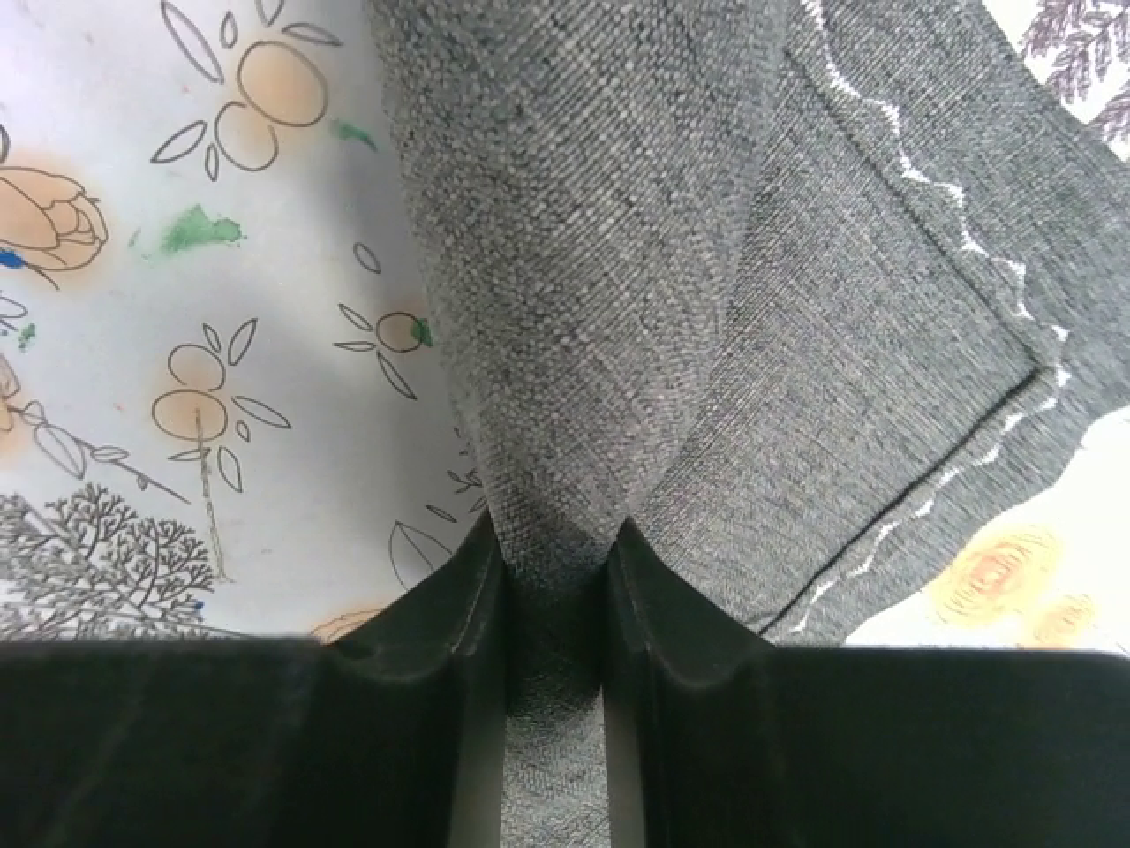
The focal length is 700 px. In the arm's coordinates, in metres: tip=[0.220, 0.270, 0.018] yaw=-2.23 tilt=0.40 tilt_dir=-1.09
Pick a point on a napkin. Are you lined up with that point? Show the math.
Napkin: pixel (583, 267)
Spot straight below the gripper: (559, 521)
Error right in the image ≈ -0.003 m
Error up in the image ≈ 0.066 m
Image right, in the arm's axes = (cos(yaw), sin(yaw)) = (cos(-2.23), sin(-2.23)) = (-0.612, -0.790)
Image up, in the arm's axes = (-sin(yaw), cos(yaw)) = (0.790, -0.612)
Move = error right × image right + error up × image up = -0.003 × (-0.612, -0.790) + 0.066 × (0.790, -0.612) = (0.054, -0.038) m
Goal = tip + move = (0.220, 0.270) + (0.054, -0.038) = (0.274, 0.232) m
Distance to move = √(0.054² + (-0.038)²) = 0.066 m
Lined up (within 0.02 m)? 0.066 ≥ 0.02, so no
